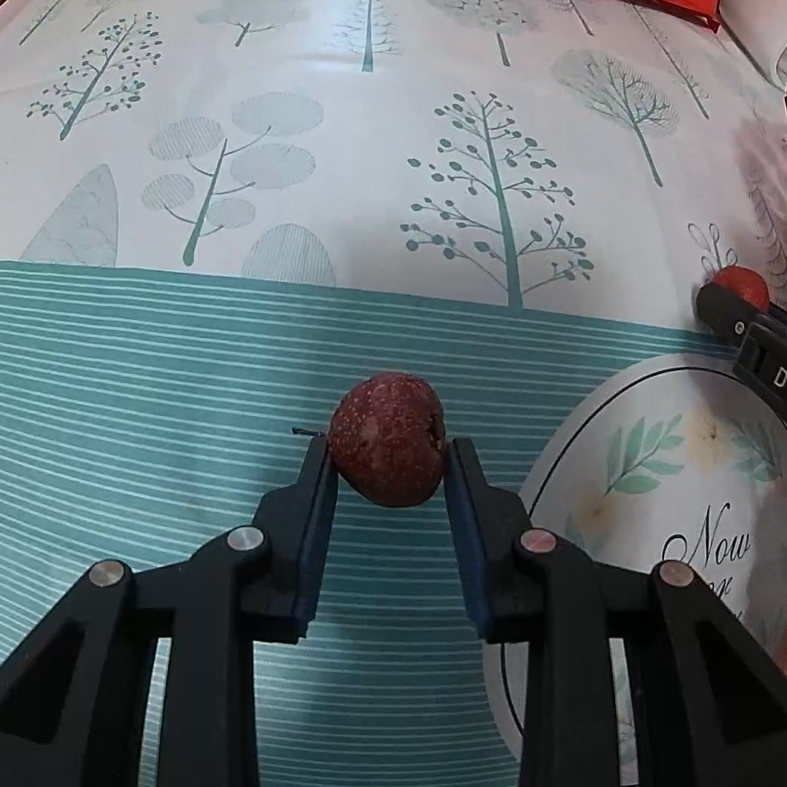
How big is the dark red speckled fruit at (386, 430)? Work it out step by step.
Physical size ~ 3.2 cm
Opposite edges: (386, 372), (386, 506)
Size in the image = 506 - 372 = 134 px
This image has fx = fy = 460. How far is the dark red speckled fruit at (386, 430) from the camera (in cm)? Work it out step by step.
Depth = focal length * physical size / size in the image = 460 * 3.2 / 134 = 11.0 cm
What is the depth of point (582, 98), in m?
0.233
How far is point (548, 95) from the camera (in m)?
0.229
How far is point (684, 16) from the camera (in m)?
0.337
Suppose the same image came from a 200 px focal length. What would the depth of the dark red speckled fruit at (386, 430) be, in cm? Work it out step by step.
Depth = focal length * physical size / size in the image = 200 * 3.2 / 134 = 4.8 cm
